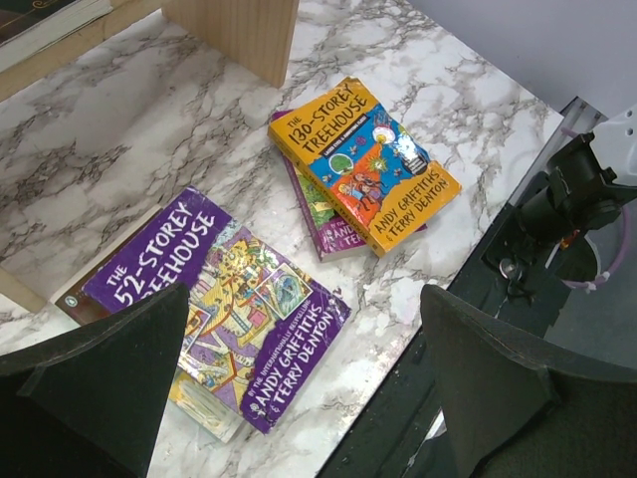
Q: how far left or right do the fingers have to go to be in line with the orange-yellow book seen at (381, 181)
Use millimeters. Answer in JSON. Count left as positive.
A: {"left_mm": -74}
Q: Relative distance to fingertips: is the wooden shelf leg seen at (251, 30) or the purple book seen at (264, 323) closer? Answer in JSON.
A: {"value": "purple book"}
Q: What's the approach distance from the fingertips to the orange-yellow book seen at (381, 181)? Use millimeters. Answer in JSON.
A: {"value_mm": 255}
